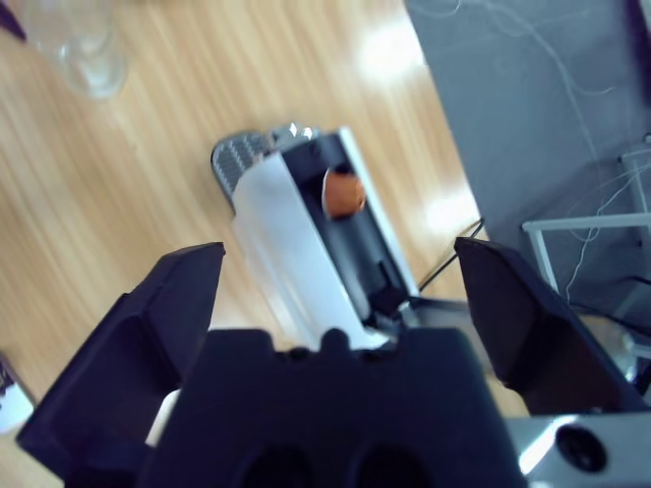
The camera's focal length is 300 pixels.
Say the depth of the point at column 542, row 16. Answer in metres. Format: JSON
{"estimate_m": 1.789}

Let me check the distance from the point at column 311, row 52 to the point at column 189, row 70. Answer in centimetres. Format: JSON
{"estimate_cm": 17.3}

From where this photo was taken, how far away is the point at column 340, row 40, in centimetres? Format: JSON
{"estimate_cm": 45.3}

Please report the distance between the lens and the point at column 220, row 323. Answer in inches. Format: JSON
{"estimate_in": 15.6}

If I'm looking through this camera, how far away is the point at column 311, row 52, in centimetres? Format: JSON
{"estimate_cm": 43.6}

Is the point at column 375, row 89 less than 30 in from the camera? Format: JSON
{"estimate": true}

